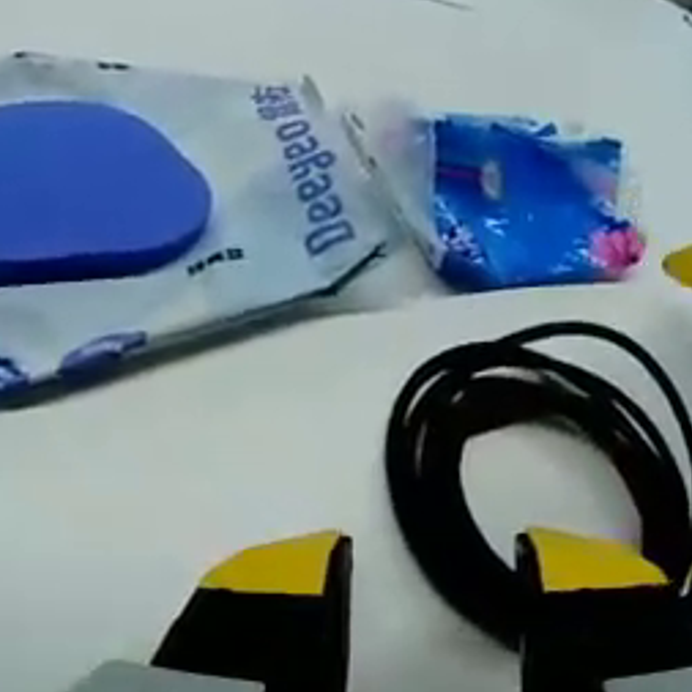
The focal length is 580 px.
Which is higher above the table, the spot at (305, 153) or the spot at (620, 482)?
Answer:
The spot at (305, 153)
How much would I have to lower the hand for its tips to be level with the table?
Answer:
Approx. 2.1 cm
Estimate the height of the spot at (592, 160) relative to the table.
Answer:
Approx. 2.6 cm
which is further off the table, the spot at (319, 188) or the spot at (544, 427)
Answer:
The spot at (319, 188)
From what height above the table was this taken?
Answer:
Approx. 13.6 cm
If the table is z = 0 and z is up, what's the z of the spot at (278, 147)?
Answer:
Approx. 1.7 cm
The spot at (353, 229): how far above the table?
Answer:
Approx. 2.1 cm
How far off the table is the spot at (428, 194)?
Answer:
Approx. 1.9 cm
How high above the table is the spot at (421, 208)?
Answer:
Approx. 1.6 cm
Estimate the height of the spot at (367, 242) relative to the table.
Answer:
Approx. 2.1 cm
